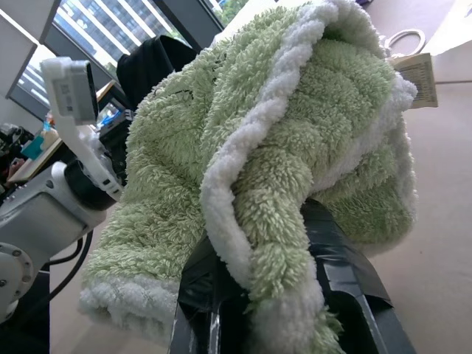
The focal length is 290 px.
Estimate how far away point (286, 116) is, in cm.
6.9
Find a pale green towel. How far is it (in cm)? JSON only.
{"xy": [284, 113], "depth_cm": 6.7}
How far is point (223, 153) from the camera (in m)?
0.061
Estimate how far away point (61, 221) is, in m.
0.220
